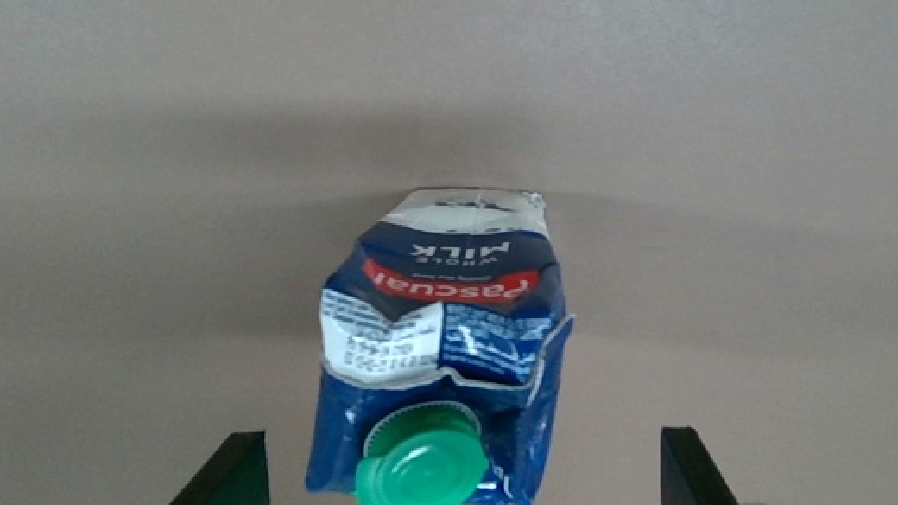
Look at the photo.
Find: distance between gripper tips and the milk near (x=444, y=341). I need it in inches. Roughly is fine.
1
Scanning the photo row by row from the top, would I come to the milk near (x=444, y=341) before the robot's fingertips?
yes
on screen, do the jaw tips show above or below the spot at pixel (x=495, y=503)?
above
